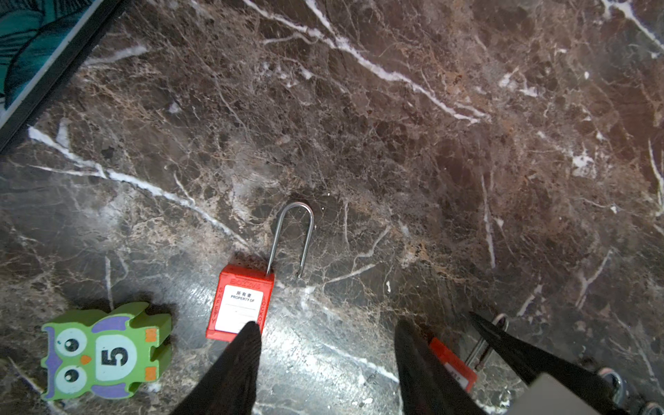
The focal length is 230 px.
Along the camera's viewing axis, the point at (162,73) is 17.5 cm out.
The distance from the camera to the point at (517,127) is 22.8 cm.
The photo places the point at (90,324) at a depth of 15.4 cm.
